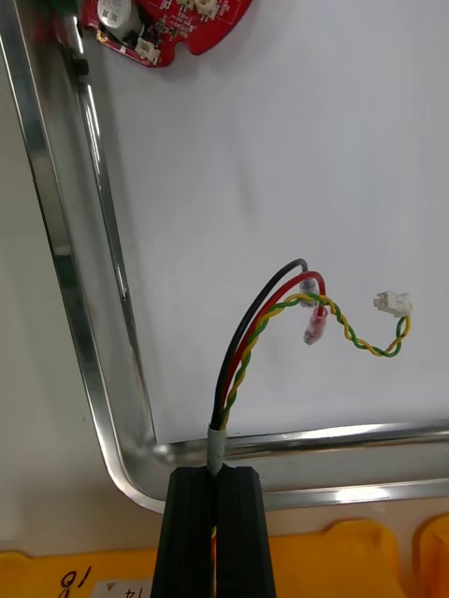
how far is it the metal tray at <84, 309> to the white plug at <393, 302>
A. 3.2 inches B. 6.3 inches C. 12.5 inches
B. 6.3 inches
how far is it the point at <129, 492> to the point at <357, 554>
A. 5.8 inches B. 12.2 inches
A. 5.8 inches
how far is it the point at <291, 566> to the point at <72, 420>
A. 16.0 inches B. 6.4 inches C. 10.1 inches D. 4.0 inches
B. 6.4 inches
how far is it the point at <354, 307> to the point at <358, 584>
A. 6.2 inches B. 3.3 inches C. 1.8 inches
A. 6.2 inches
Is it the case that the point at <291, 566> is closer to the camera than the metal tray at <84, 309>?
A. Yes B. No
B. No
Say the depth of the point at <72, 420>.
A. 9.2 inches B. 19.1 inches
A. 9.2 inches
